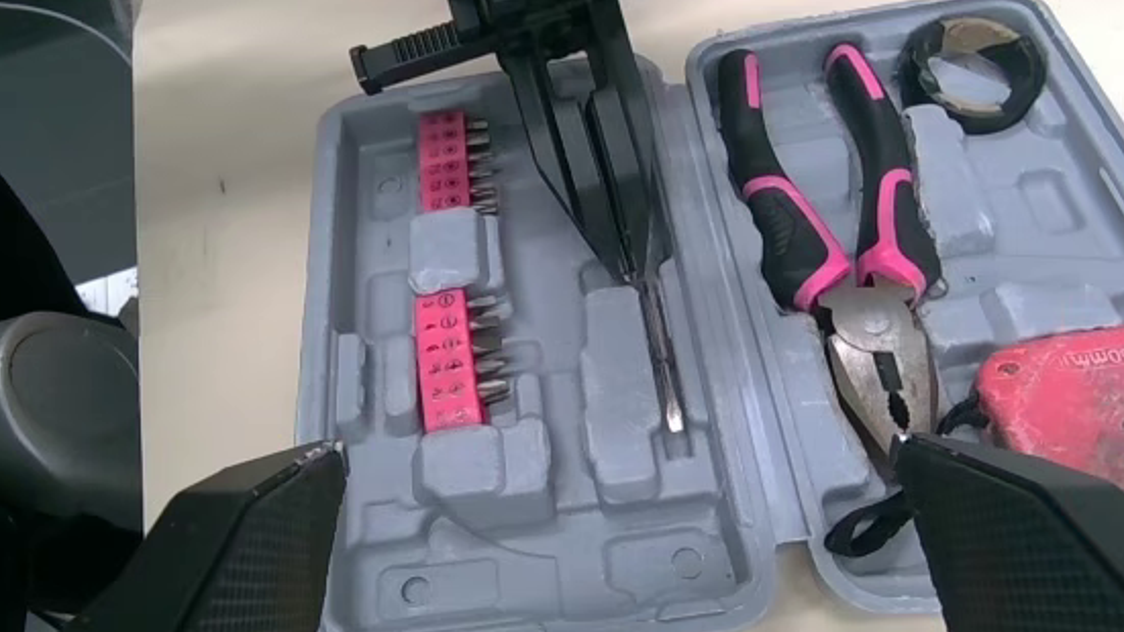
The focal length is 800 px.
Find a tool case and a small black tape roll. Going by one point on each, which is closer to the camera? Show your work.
Tool case: pixel (564, 529), depth ≈ 21.2 cm
Small black tape roll: pixel (990, 39), depth ≈ 25.6 cm
Depths: 21.2 < 25.6
Closer: tool case
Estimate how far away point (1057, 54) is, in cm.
24.9
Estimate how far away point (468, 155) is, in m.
0.262
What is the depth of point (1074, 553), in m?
0.066
